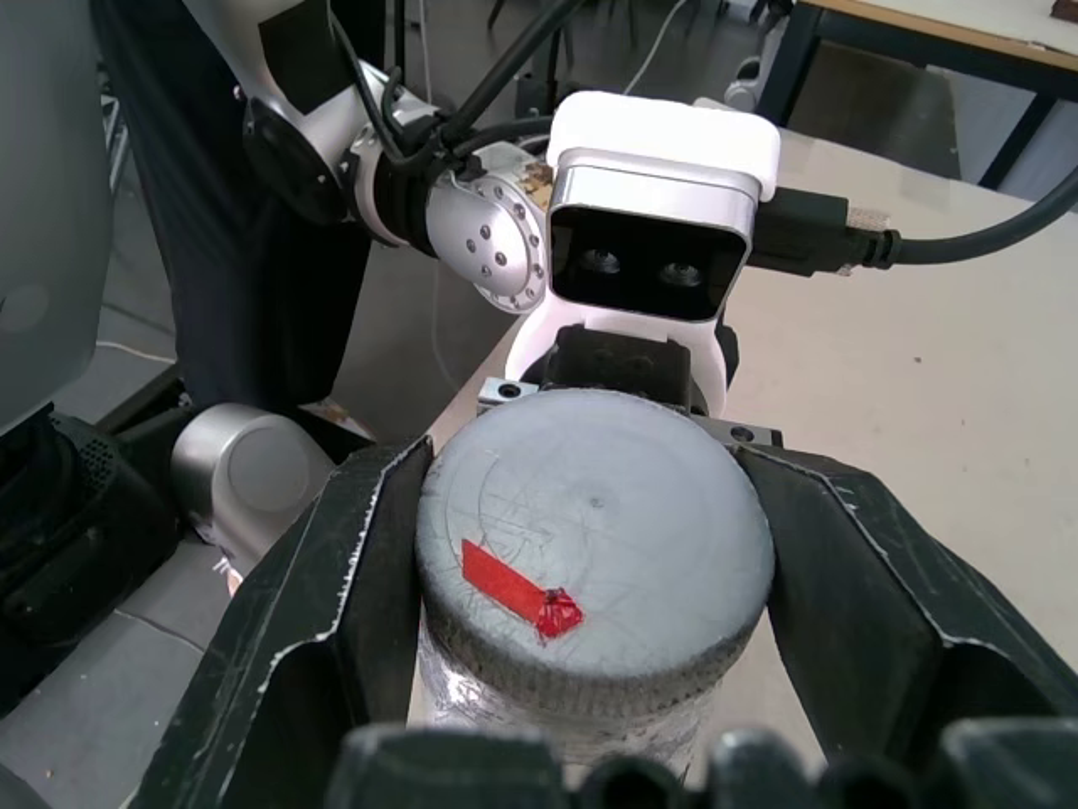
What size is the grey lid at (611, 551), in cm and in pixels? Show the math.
Actual size ≈ 4.5 cm
Endpoints: (418, 551), (772, 551)
Size in the image = 772 - 418 = 354 px
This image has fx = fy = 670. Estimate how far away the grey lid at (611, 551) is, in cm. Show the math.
Distance from the camera = focal length * actual size / size in the image = 670 * 4.5 / 354 = 8.5 cm
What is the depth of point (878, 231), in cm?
15.5
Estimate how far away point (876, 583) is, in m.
0.065
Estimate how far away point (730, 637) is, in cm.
7.6
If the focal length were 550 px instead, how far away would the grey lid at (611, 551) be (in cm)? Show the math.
Distance from the camera = focal length * actual size / size in the image = 550 * 4.5 / 354 = 7.0 cm
